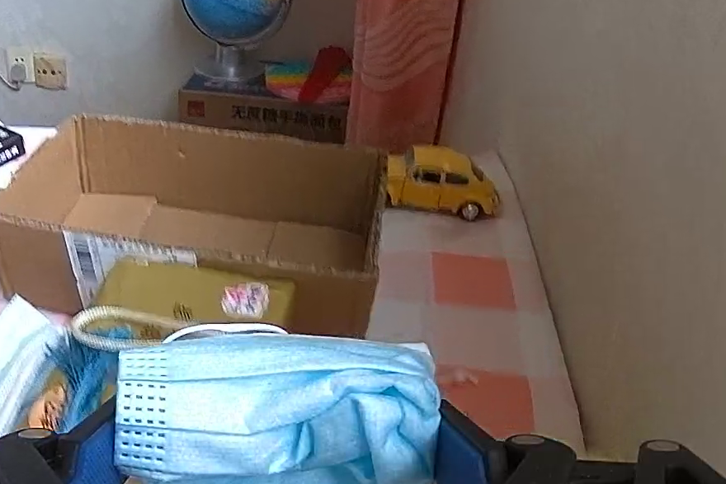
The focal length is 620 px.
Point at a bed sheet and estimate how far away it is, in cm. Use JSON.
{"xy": [440, 277], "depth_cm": 41.2}
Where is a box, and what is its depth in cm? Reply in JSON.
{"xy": [262, 207], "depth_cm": 43.9}
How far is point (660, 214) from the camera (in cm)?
26.4
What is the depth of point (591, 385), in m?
0.318
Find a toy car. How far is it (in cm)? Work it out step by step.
Position in the image: (427, 177)
Edges: (438, 210), (450, 149)
Size in the image = √((450 - 438)² + (210 - 149)²) = 62 px
Actual size ≈ 5.0 cm
Distance from the camera = focal length · actual size / size in the image = 620 · 5.0 / 62 = 50.0 cm
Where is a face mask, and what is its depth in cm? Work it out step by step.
Position in the image: (230, 422)
Edges: (115, 424), (438, 424)
Size in the image = 438 - 115 = 323 px
Actual size ≈ 6.2 cm
Distance from the camera = focal length · actual size / size in the image = 620 · 6.2 / 323 = 11.9 cm
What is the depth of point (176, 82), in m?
1.363
